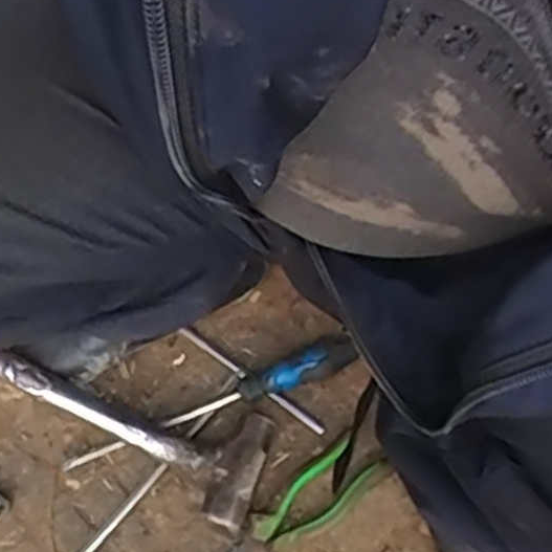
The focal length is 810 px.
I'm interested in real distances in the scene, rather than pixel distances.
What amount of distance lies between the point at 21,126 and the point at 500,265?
0.26m

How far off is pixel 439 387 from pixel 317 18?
0.749 feet

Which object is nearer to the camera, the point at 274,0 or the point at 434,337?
the point at 274,0

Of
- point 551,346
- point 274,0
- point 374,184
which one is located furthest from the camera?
point 374,184

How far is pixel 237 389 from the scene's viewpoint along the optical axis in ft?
2.41

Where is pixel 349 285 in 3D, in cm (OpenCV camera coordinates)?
(3.6, 0.5, 40.0)

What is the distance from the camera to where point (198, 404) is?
2.411ft

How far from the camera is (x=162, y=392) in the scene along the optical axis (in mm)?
747

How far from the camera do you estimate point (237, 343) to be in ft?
2.55

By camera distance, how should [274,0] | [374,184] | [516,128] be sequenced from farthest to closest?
[374,184]
[516,128]
[274,0]

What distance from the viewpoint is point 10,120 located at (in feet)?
1.42

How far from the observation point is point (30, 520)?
2.215 ft

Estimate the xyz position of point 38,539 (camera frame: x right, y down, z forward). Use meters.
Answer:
(-0.202, 0.225, 0.667)

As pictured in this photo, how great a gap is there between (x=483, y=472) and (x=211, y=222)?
9.29 inches

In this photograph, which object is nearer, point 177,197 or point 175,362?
point 177,197

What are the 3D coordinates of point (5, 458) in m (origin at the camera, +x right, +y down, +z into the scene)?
(-0.242, 0.163, 0.704)

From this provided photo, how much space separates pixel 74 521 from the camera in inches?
26.58

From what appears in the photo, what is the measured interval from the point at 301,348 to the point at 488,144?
48.4cm

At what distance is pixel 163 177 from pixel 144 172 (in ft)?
0.04

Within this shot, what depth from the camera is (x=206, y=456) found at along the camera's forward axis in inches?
26.63

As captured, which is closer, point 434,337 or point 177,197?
point 434,337

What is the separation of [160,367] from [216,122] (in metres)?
0.59

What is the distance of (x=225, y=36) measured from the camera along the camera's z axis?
162mm
